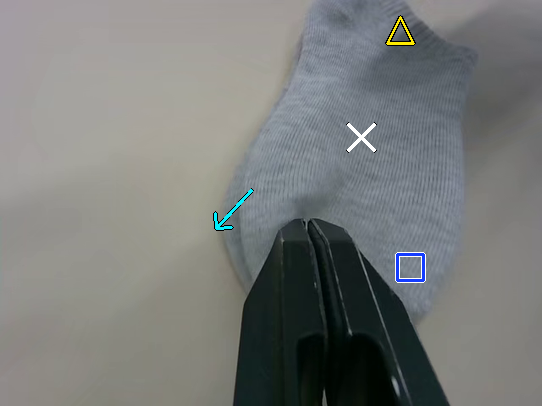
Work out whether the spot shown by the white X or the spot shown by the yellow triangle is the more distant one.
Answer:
Comparing the spot shown by the yellow triangle and the spot shown by the white X, the more distant object is the spot shown by the yellow triangle.
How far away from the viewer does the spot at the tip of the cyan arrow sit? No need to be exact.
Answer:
Measured from the camera, the spot at the tip of the cyan arrow is 11 centimetres away.
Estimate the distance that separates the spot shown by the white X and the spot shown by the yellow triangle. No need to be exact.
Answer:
In the real scene, the spot shown by the white X and the spot shown by the yellow triangle are separated by 6 centimetres, point to point.
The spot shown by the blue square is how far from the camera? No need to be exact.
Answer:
The camera is separated from the spot shown by the blue square by 10 centimetres.
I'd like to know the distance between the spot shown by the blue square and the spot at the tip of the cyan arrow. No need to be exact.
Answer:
The distance separating the spot shown by the blue square and the spot at the tip of the cyan arrow is roughly 6 centimetres.
